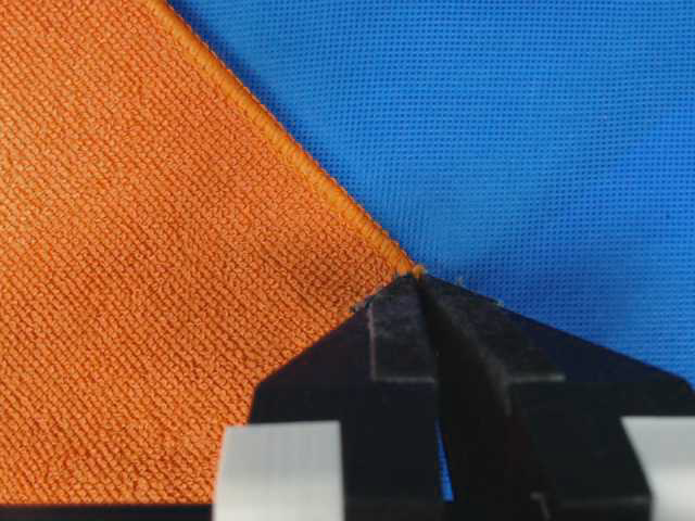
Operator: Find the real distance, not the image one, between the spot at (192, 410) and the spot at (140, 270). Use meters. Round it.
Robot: Somewhere around 0.03 meters.
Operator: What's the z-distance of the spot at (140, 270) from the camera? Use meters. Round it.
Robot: It's roughly 0.15 meters from the lens.
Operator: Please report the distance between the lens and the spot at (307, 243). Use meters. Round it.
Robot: Its depth is about 0.15 meters.
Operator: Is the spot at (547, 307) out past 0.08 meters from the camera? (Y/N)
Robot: Y
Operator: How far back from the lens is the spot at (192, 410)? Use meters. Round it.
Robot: 0.15 meters.
